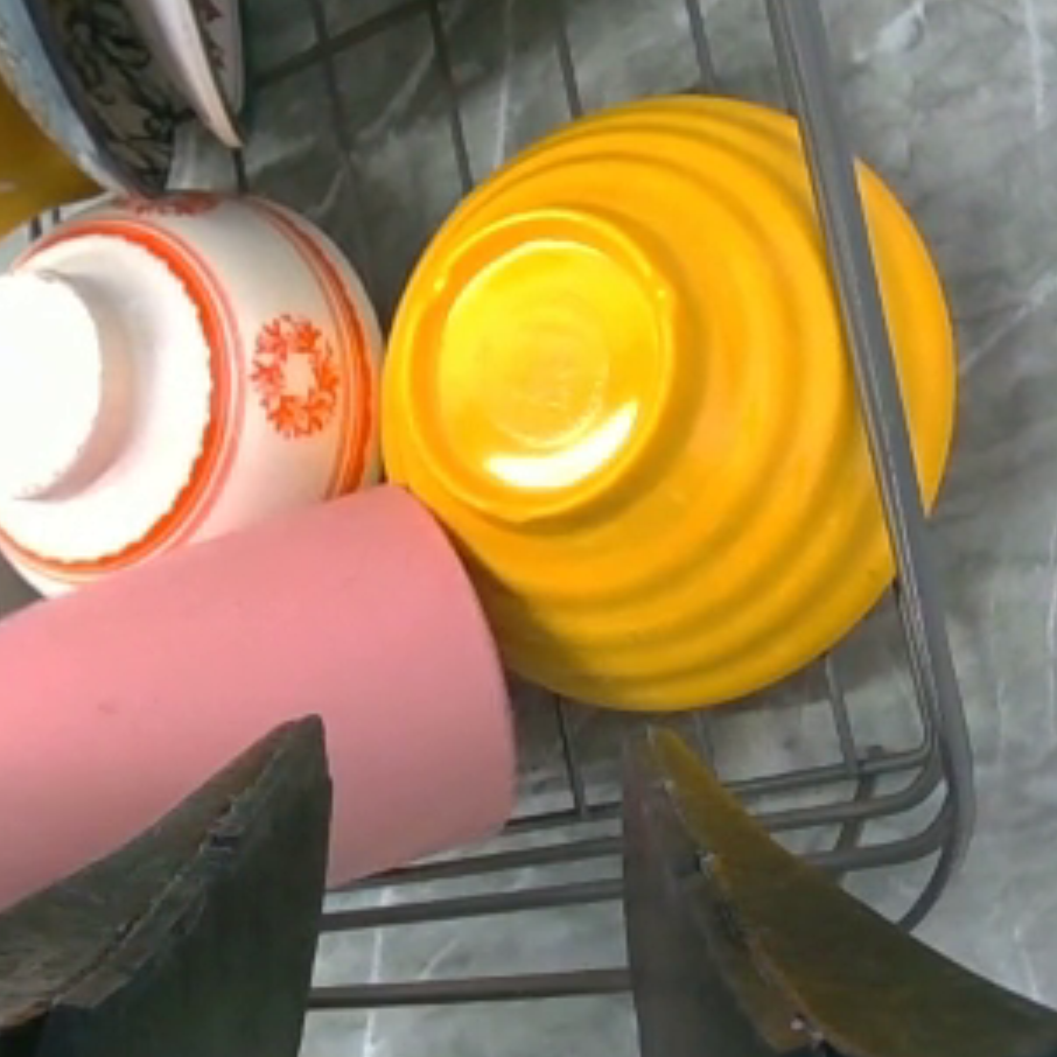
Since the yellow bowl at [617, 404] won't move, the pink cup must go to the right in the image to meet it.
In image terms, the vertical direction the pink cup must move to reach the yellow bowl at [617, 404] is up.
